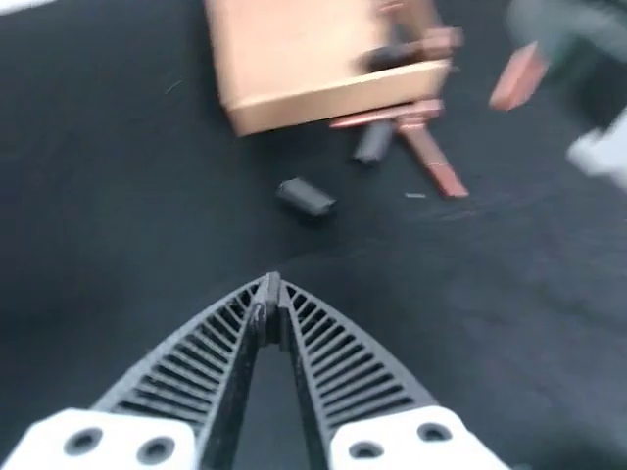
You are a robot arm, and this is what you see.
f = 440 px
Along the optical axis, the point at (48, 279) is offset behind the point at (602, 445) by five centimetres.
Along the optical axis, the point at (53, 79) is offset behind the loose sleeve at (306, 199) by seven centimetres.
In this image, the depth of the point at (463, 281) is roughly thirty-one centimetres.
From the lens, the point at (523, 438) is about twenty-seven centimetres away.
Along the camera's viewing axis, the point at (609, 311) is thirty centimetres out.
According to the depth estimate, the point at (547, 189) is thirty-three centimetres from the camera.
